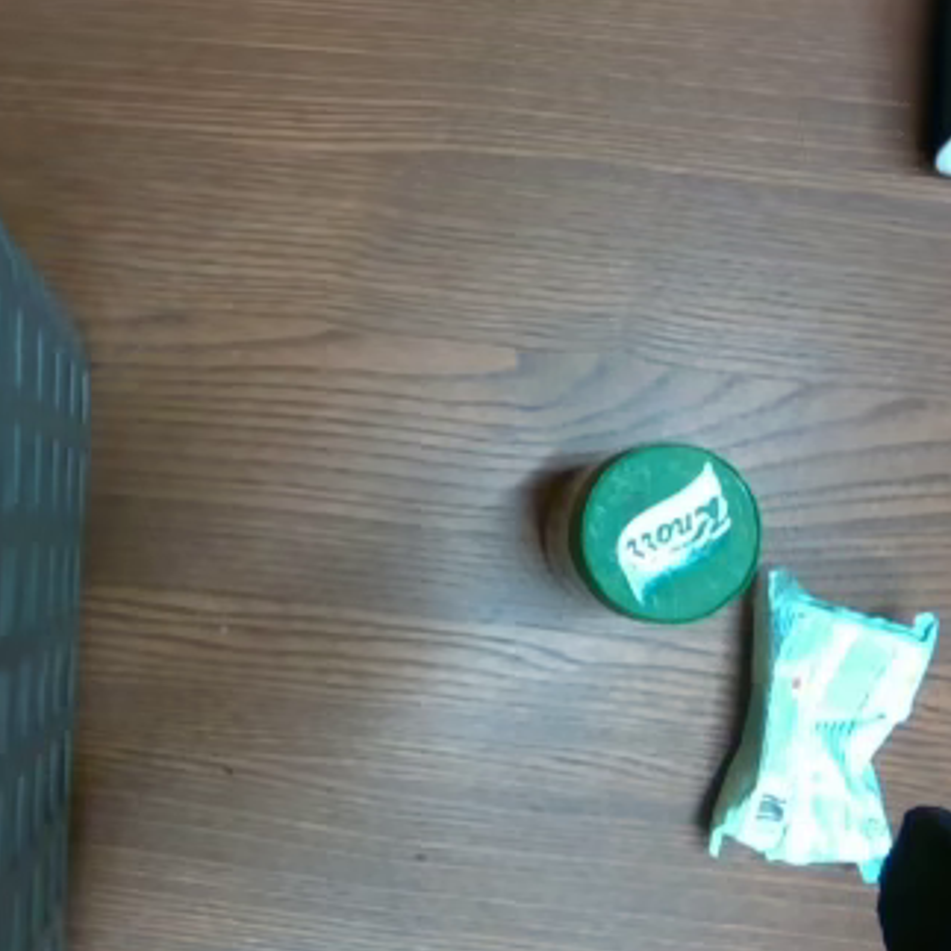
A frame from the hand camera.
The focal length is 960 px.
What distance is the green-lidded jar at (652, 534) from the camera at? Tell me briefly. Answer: Depth: 335 mm.
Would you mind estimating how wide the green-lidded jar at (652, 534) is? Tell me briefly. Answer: 65 mm
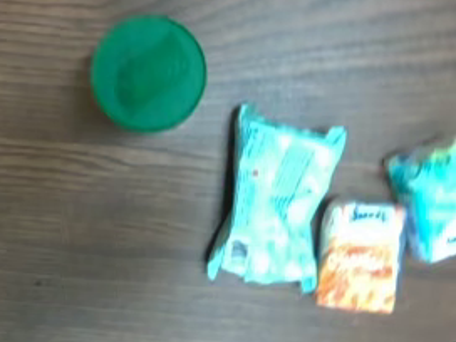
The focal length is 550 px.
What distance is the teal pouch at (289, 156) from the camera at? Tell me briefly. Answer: Depth: 360 mm.
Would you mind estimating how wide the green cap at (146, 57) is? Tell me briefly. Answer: 63 mm
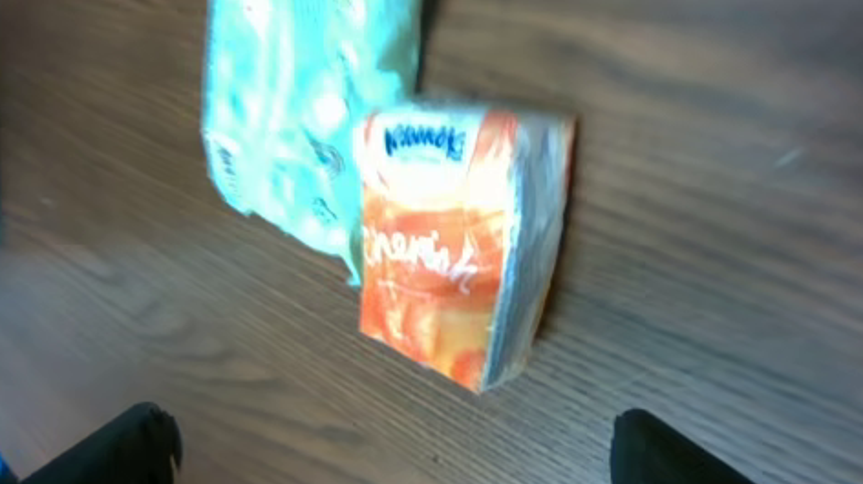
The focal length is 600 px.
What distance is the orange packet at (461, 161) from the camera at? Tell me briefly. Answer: Depth: 148 mm.
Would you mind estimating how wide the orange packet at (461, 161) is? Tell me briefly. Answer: 55 mm
